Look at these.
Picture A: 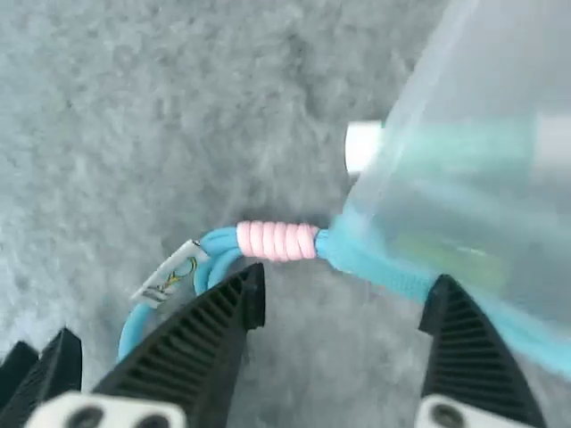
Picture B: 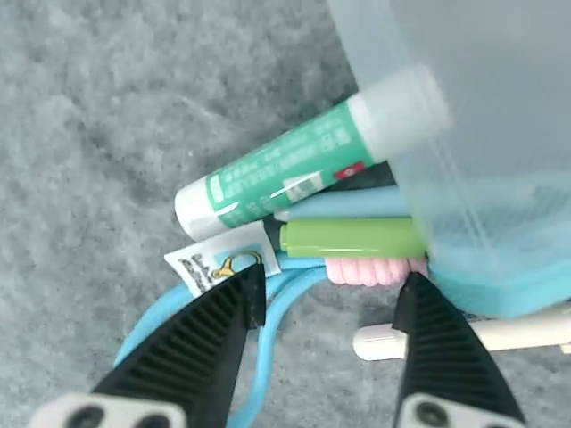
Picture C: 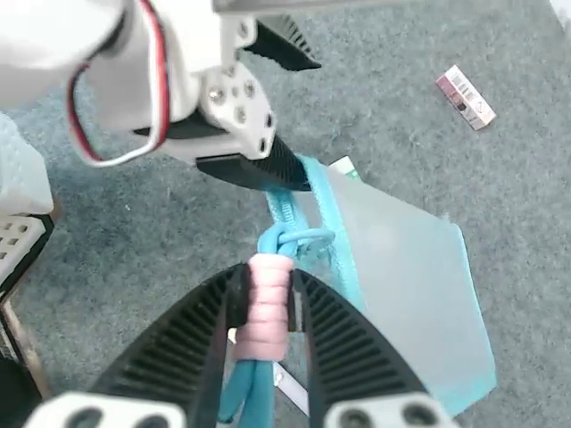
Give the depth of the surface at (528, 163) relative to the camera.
The depth is 15.1 in.
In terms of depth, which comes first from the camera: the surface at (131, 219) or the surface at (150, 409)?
The surface at (150, 409) is nearer.
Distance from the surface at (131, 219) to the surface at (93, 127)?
About 2.9 in, straight-line.
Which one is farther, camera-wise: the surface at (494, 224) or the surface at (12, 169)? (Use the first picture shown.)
the surface at (12, 169)
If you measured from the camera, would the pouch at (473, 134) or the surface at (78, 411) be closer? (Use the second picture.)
The surface at (78, 411) is closer.
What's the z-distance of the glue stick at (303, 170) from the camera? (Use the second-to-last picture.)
4.6 in, roughly.
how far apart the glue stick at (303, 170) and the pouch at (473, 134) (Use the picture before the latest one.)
It's about 2.0 in.
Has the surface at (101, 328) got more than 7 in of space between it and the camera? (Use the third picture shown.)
yes
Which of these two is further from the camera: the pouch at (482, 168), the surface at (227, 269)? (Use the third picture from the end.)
It's the surface at (227, 269).
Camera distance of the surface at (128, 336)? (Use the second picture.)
That's 6.6 in.
